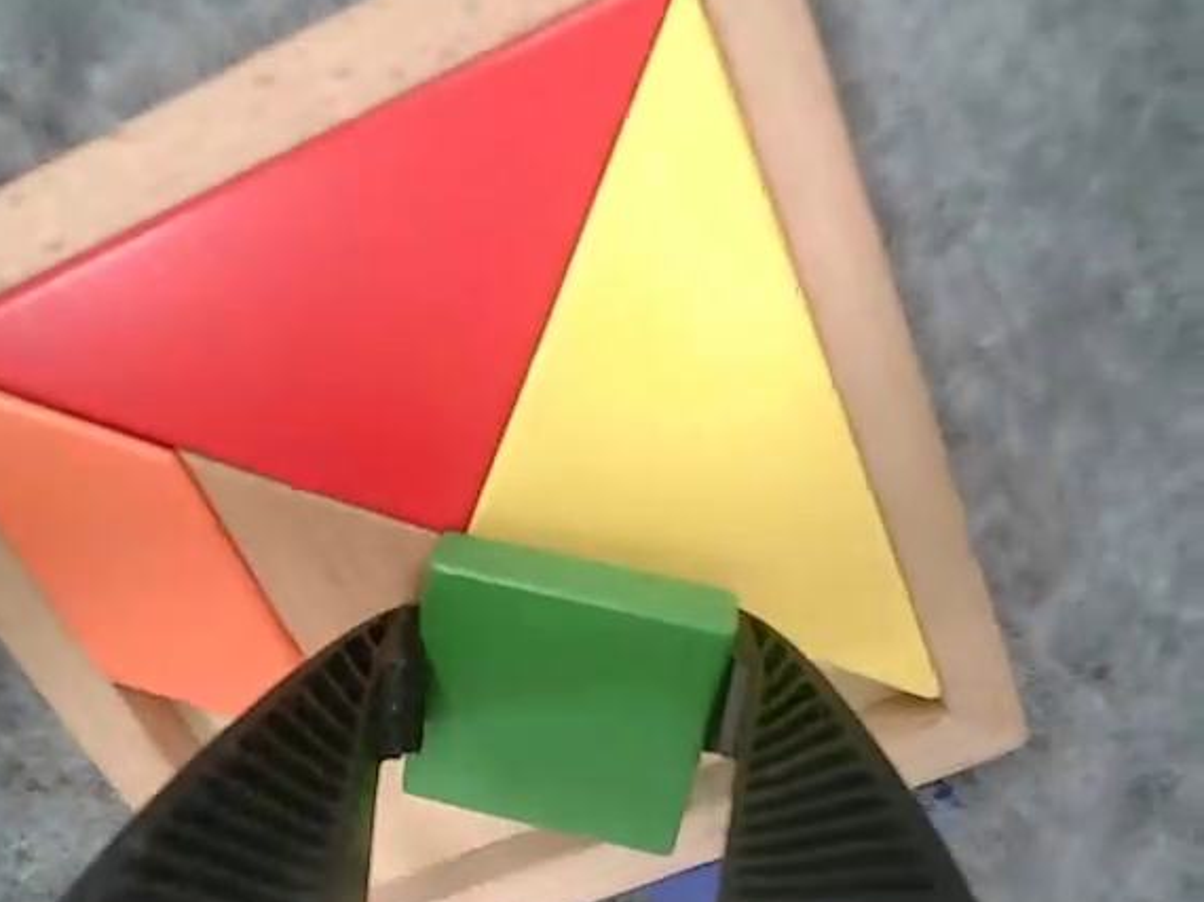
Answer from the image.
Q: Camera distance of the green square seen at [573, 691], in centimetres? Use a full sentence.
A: The green square seen at [573, 691] has a depth from the camera of 11.9 cm.
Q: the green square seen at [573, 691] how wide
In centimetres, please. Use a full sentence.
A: The width across the green square seen at [573, 691] works out to 3.6 cm.
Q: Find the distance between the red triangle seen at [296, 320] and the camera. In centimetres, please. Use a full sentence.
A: Looking through the camera, the red triangle seen at [296, 320] is about 11.6 cm away.
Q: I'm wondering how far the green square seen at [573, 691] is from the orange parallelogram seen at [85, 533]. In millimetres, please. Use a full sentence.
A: The direct distance between the orange parallelogram seen at [85, 533] and the green square seen at [573, 691] works out to 67 mm.
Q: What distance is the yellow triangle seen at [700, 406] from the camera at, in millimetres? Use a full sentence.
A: The range from the camera to the yellow triangle seen at [700, 406] is 120 mm.
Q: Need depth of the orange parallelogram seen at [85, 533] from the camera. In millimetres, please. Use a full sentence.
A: The depth of the orange parallelogram seen at [85, 533] is 125 mm.
